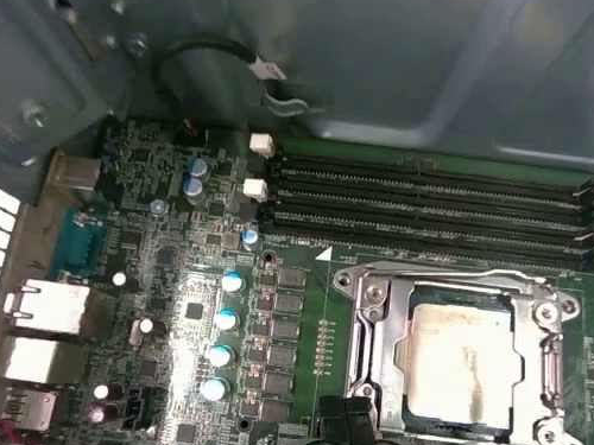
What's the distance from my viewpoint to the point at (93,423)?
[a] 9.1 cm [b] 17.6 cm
b
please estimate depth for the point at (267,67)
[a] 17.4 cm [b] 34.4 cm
a
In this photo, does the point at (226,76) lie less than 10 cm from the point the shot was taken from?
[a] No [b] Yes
a
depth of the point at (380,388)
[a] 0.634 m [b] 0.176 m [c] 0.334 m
b
